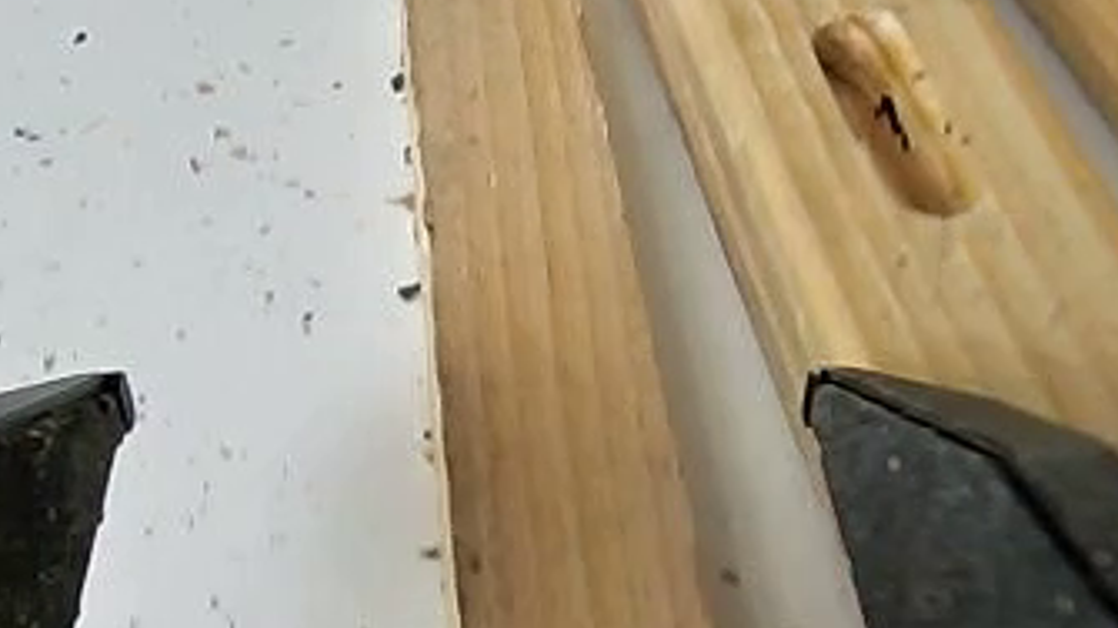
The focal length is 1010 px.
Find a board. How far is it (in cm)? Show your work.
Pixel: (916, 218)
Opposite edges: (777, 365), (1086, 167)
Size in pixels = √((1086 - 777)² + (365 - 167)²) = 367 px
Actual size ≈ 4.0 cm
Depth = focal length × actual size / size in pixels = 1010 × 4.0 / 367 = 11.0 cm
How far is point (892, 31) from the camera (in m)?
0.12
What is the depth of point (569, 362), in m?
0.11
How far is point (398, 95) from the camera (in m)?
0.14
